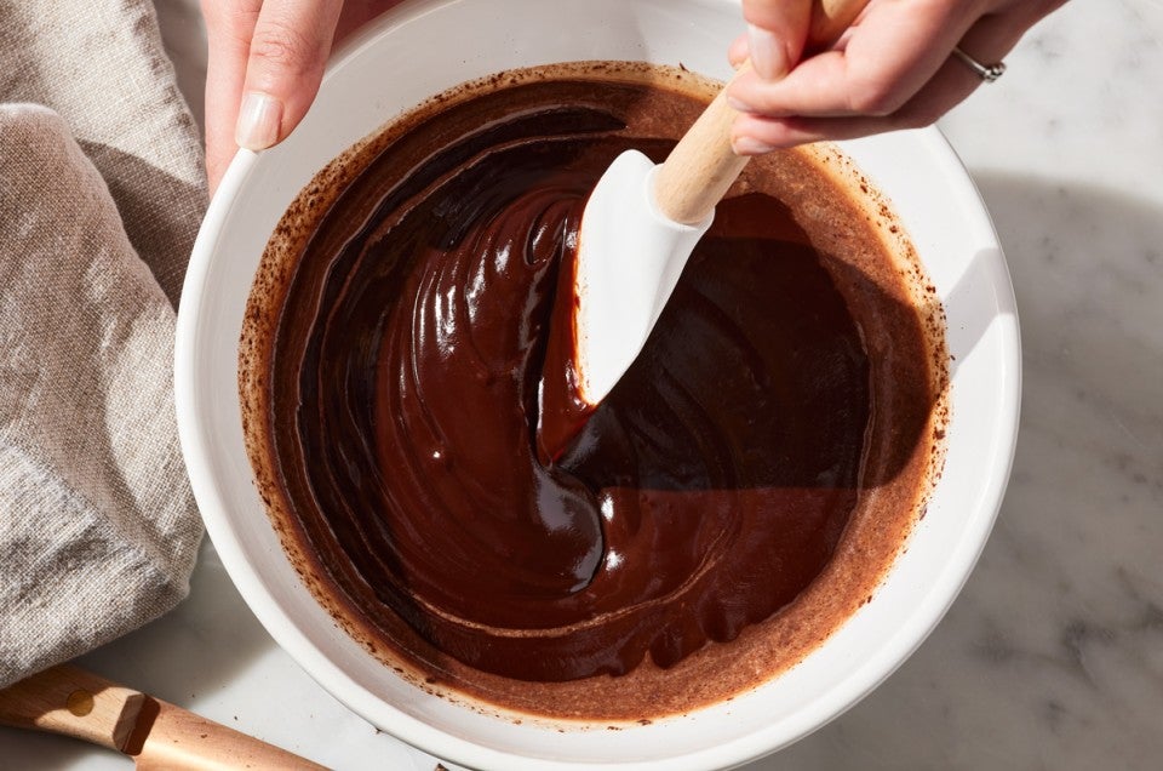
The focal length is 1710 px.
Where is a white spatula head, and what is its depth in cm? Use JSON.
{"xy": [624, 272], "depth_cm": 44.1}
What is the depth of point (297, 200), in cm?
47.1
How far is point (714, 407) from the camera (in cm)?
47.4
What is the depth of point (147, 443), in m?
0.50
